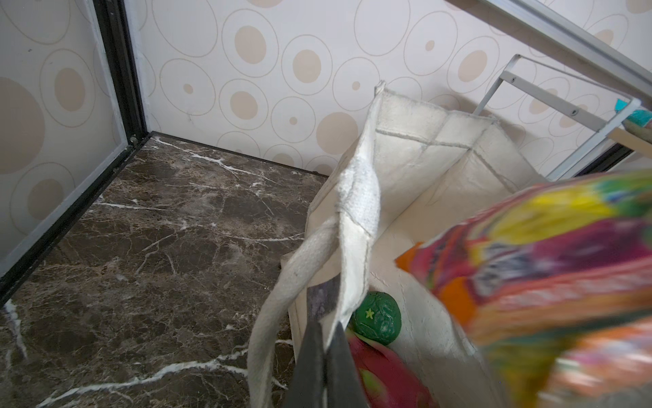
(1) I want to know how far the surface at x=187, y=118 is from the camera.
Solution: Approx. 0.510 meters.
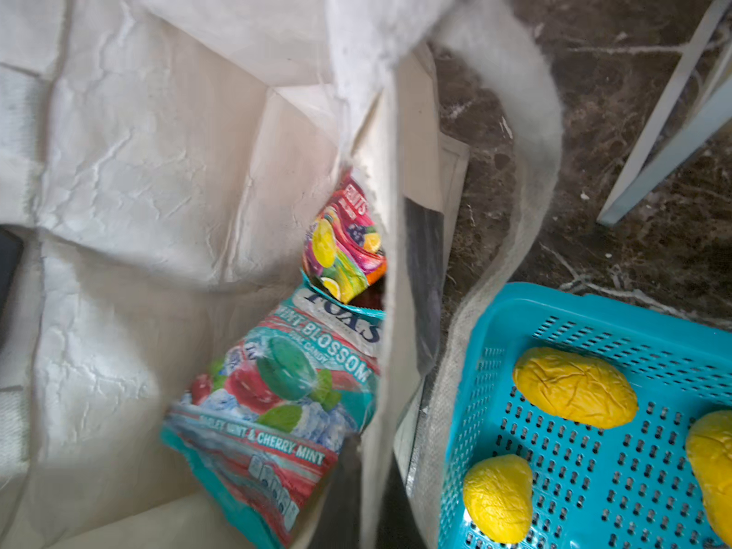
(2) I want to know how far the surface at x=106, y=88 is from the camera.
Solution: Approx. 0.164 meters.
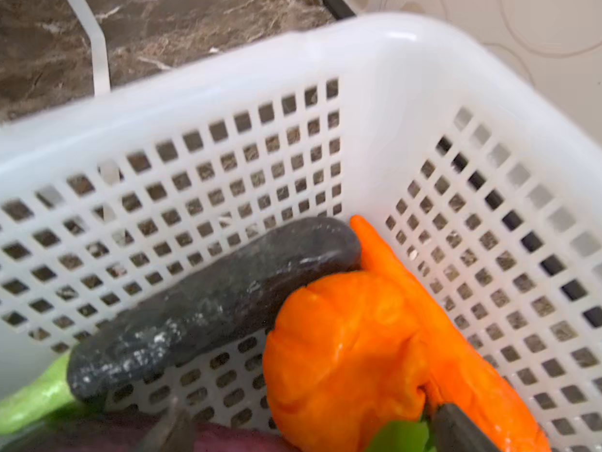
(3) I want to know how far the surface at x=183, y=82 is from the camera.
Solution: Approx. 0.124 meters.
